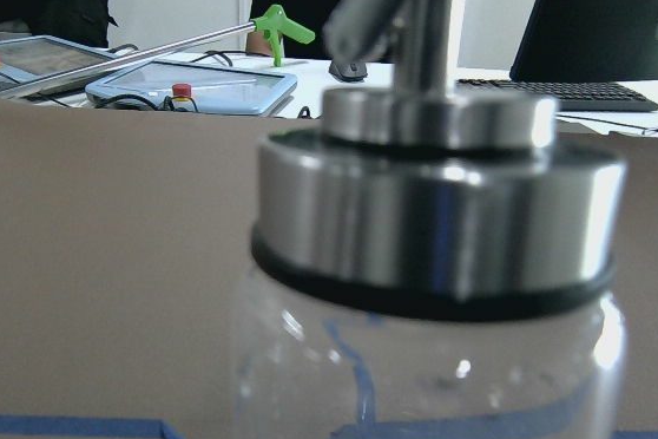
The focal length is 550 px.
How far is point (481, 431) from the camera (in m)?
0.242
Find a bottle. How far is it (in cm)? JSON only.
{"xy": [368, 426], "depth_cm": 24.0}
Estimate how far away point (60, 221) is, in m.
0.376
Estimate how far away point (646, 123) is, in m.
0.948
